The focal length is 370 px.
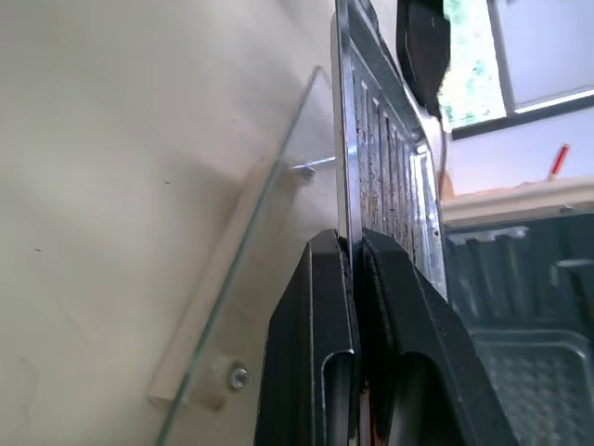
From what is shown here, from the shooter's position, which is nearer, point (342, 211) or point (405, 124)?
point (342, 211)

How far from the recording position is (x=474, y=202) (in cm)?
28.6

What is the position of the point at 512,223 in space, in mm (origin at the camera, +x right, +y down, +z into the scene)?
(170, 0, 281)

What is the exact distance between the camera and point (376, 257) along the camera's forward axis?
0.07m

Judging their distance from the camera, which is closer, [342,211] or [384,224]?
[342,211]

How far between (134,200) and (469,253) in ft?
0.91

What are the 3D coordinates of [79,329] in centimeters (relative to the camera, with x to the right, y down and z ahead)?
(-7.0, 3.5, 11.9)

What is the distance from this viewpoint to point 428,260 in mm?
210

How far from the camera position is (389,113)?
0.527 ft

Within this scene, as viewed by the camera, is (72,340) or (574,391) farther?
(574,391)

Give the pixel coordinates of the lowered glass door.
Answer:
(251,268)

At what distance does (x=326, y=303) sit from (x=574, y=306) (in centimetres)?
35.1

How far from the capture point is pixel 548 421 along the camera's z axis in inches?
13.30

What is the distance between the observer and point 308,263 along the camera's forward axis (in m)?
0.07

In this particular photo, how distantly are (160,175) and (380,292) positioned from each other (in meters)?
0.12

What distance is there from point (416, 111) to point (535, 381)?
0.31 metres

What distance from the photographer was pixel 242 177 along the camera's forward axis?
0.668 feet

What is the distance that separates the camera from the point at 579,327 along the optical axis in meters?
0.32
